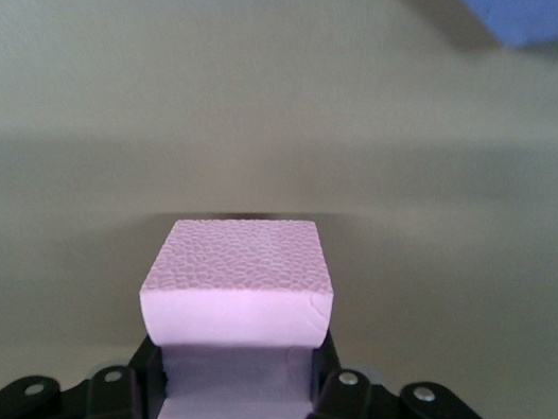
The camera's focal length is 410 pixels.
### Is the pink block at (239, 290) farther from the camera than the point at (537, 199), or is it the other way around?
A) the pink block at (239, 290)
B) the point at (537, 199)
B) the point at (537, 199)

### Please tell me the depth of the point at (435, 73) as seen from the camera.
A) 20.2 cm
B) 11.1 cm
A) 20.2 cm

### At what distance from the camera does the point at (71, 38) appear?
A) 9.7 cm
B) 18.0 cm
B) 18.0 cm

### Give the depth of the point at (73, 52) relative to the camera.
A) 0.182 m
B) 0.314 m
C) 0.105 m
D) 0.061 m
A) 0.182 m

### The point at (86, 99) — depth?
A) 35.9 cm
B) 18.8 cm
B) 18.8 cm

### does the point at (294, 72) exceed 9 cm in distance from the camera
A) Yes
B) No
A) Yes

